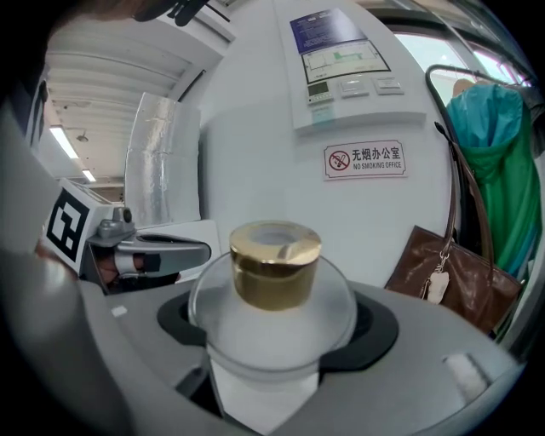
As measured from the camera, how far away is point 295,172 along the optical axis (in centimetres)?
43.0

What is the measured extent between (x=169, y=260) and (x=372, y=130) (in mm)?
533

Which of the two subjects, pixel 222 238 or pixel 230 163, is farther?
pixel 222 238

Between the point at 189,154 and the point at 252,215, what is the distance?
48.6cm

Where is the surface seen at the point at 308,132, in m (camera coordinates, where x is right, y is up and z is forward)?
(0.116, 0.281, 0.381)

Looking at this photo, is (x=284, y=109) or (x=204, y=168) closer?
(x=284, y=109)

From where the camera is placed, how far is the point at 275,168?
46.7 cm

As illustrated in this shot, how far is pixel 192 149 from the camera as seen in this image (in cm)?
58.3

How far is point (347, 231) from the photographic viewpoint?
35.9cm

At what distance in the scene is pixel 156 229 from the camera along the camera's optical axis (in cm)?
42.1

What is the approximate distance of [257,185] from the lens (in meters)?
0.513

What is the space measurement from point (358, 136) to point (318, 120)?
13.4 centimetres

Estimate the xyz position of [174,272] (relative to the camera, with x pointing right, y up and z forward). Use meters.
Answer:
(-0.104, -0.059, 0.109)

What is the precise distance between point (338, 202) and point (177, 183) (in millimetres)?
700

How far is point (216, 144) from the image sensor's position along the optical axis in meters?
0.632

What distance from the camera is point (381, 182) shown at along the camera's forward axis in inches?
11.69

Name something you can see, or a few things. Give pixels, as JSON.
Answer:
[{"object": "gold cap", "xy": [274, 272]}]

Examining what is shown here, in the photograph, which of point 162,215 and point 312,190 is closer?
point 312,190
